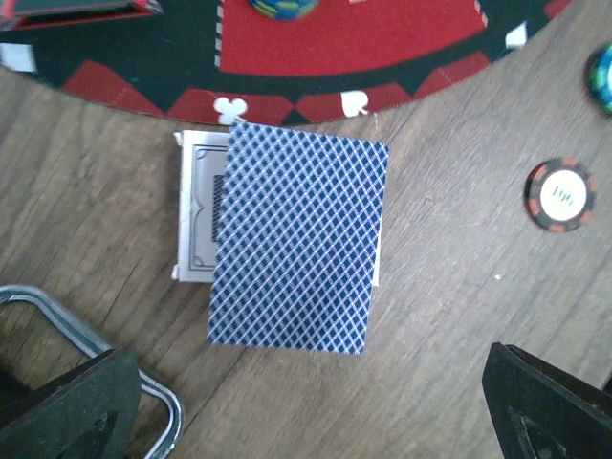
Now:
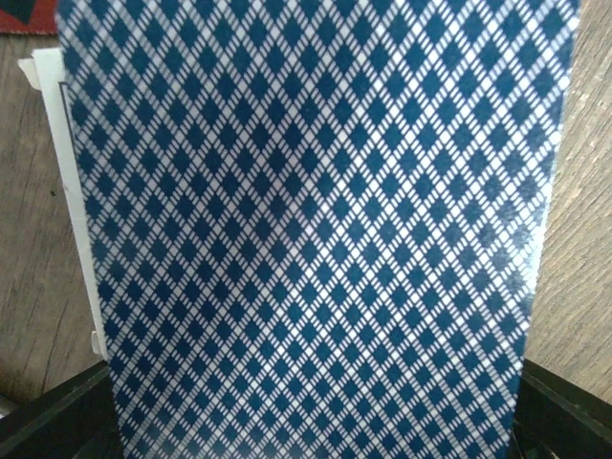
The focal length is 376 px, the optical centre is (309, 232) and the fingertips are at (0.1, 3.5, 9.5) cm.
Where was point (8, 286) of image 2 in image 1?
[105, 245]
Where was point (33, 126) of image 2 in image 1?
[150, 159]
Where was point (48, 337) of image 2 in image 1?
[122, 279]
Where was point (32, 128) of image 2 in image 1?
[149, 160]
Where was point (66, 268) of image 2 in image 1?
[147, 237]
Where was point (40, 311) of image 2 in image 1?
[122, 262]
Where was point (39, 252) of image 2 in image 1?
[132, 227]
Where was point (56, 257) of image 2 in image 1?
[142, 231]
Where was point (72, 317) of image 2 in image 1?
[141, 268]
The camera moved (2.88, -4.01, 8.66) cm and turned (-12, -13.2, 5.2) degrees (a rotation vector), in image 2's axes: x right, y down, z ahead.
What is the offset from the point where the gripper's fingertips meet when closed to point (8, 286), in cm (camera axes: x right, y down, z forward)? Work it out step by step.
Match in image 1: (105, 245)
Lens distortion: small
Corrected for the turn = (105, 245) rotated by (12, 13.2, -5.2) degrees = (203, 181)
Disparity in x = 203 - 8 = 195 px
Pixels from centre = 203 - 309 = -106 px
Depth = (focal length × move right - pixels from centre × move ahead) / disparity = (376 × 2.88 - (-106) × 8.66) / 195 = (1082.88 - (-917.96)) / 195 = 2000.84 / 195 = 10.3 cm
Right of the camera ≈ -8.4 cm
Down from the camera ≈ 1.5 cm
From the fingertips = (right, down, depth) - fingertips = (-8.4, 1.5, 10.3) - (0.1, 3.5, 9.5) = (-8.5, -2.0, 0.8) cm
Between the fingers? no
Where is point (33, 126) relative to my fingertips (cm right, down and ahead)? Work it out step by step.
Match in image 1: (150, 159)
Lens distortion: small
Corrected for the turn = (150, 159) rotated by (12, 13.2, -5.2) degrees = (229, 92)
Disparity in x = 229 - 33 = 196 px
Pixels from centre = 229 - 309 = -80 px
Depth = (focal length × move right - pixels from centre × move ahead) / disparity = (376 × 2.88 - (-80) × 8.66) / 196 = (1082.88 - (-692.8)) / 196 = 1775.68 / 196 = 9.1 cm
Right of the camera = (x - centre x) × depth / focal length = (33 - 309) × 9.1 / 376 = -6.7 cm
Down from the camera = (y - centre y) × depth / focal length = (126 - 232) × 9.1 / 376 = -2.6 cm
From the fingertips = (right, down, depth) - fingertips = (-6.7, -2.6, 9.1) - (0.1, 3.5, 9.5) = (-6.8, -6.1, -0.4) cm
Between the fingers? no
